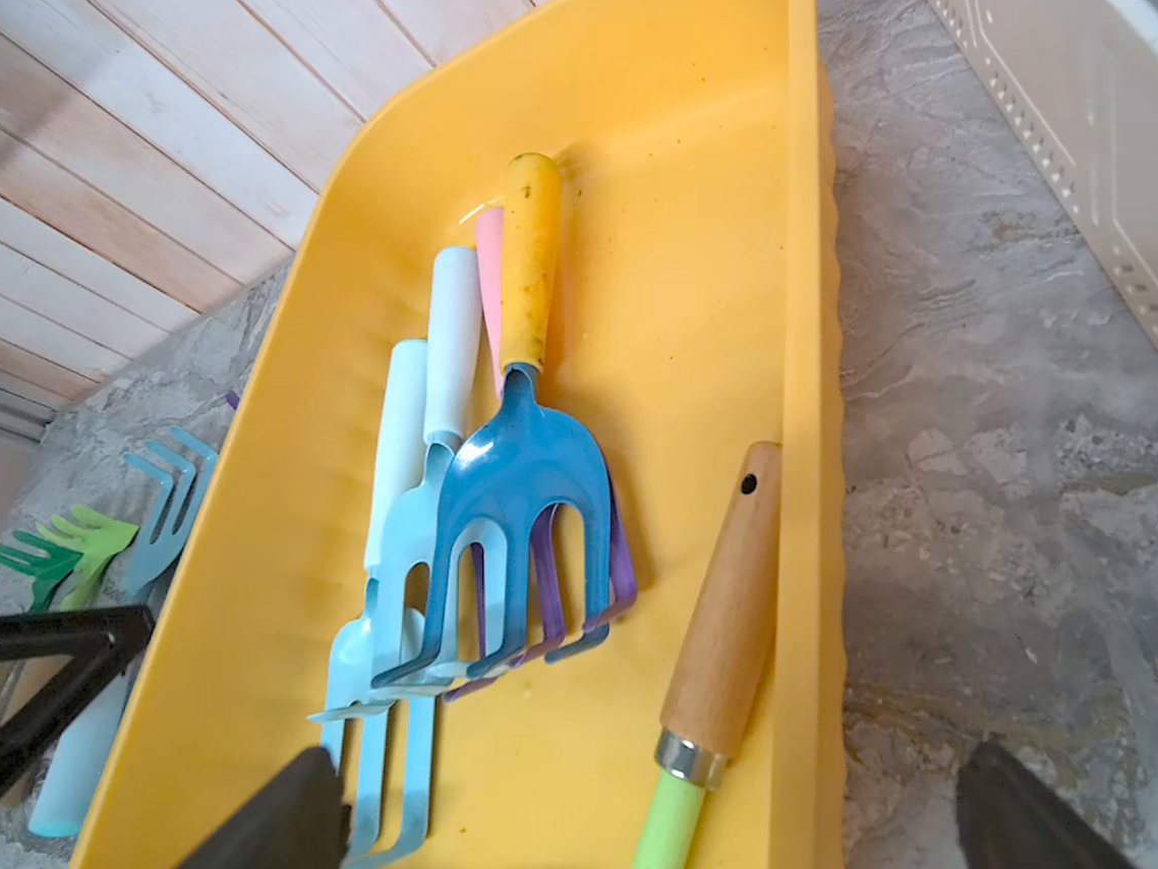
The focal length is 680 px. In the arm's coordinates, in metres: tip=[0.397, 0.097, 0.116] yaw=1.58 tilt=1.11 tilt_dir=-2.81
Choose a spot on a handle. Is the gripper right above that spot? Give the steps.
Handle: pixel (528, 174)
Spot straight below the gripper: (886, 816)
Gap right in the picture ≈ -0.109 m
Gap up in the picture ≈ 0.235 m
Picture right, in the arm's axes = (cos(yaw), sin(yaw)) = (cos(1.58), sin(1.58)) = (-0.009, 1.000)
Picture up, in the arm's axes = (-sin(yaw), cos(yaw)) = (-1.000, -0.009)
Move = gap right × picture right + gap up × picture up = -0.109 × (-0.009, 1.000) + 0.235 × (-1.000, -0.009) = (-0.234, -0.111) m
Target = tip + move = (0.397, 0.097) + (-0.234, -0.111) = (0.163, -0.014) m
Length of the move = √((-0.234)² + (-0.111)²) = 0.259 m
Lined up (within 0.02 m)? 0.259 ≥ 0.02, so no
